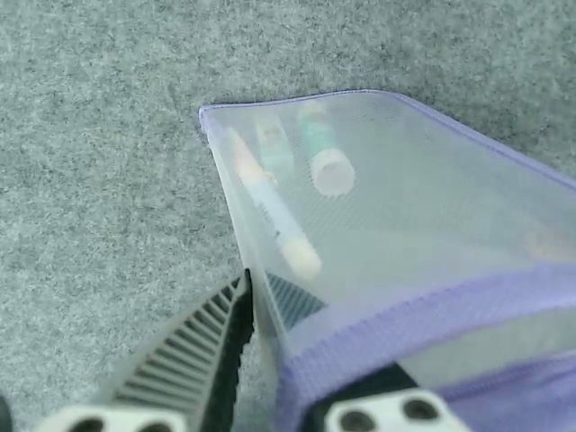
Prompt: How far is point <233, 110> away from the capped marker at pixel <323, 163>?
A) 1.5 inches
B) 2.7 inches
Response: B

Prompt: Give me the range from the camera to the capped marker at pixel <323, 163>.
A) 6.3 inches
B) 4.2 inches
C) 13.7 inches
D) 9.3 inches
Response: D

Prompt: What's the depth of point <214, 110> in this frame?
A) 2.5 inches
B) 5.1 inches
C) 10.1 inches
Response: C

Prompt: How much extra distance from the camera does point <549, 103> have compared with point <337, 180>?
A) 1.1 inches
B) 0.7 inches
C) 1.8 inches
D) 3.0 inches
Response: C

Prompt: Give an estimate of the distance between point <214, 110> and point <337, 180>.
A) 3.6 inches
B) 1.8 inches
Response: A

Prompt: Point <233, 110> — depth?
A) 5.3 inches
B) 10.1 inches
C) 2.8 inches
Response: B

